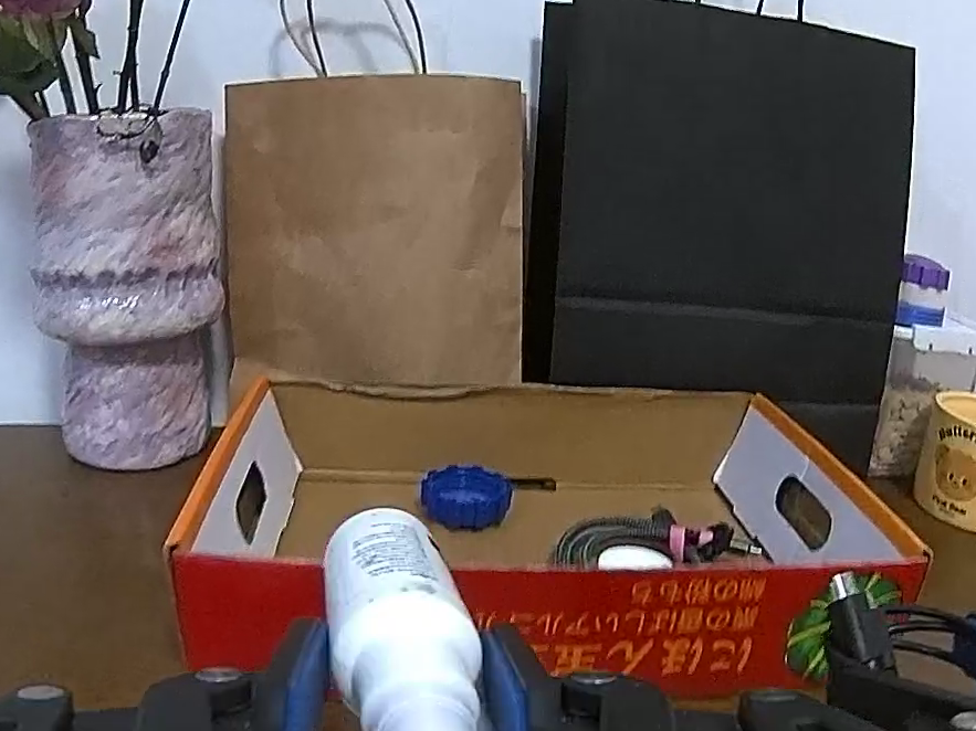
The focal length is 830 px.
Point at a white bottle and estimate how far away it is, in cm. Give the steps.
Position in the image: (403, 644)
Endpoints: (338, 689), (481, 659)
Size in the image = sqrt((481 - 338)**2 + (689 - 659)**2) = 146 px
Real size ~ 2.5 cm
Depth = focal length * real size / size in the image = 830 * 2.5 / 146 = 14.2 cm
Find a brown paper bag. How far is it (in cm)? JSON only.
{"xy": [373, 196], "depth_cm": 53.3}
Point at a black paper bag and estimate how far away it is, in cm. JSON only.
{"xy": [723, 160], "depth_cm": 48.0}
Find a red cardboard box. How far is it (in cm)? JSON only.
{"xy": [305, 454], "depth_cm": 53.5}
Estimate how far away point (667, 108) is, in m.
0.470
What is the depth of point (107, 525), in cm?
47.4
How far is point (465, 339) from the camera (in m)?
0.552
